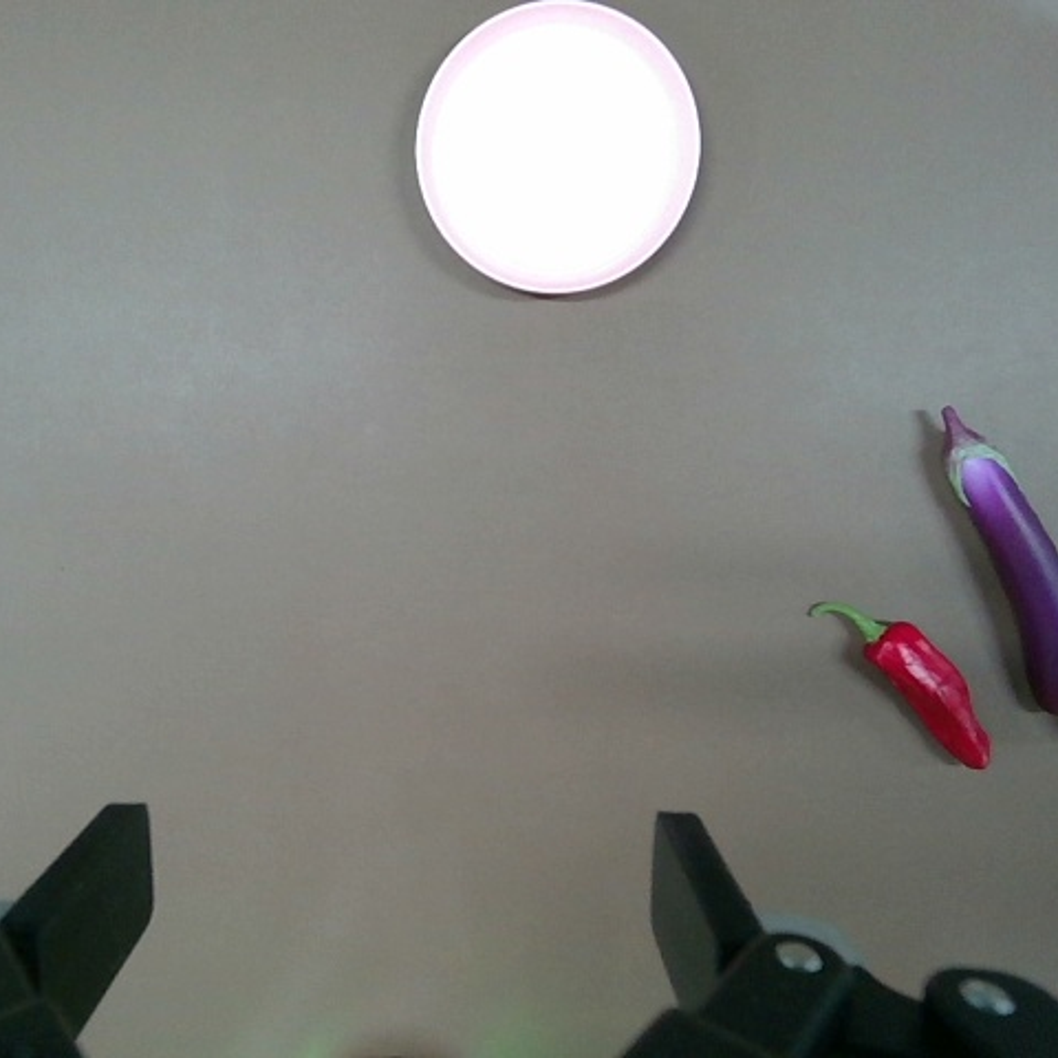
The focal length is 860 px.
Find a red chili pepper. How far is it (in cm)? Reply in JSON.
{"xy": [913, 662], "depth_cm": 62.7}
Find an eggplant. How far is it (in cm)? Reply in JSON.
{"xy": [1039, 589], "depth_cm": 62.2}
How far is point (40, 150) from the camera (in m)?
0.637
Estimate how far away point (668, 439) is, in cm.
64.5
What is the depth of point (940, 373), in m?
0.631
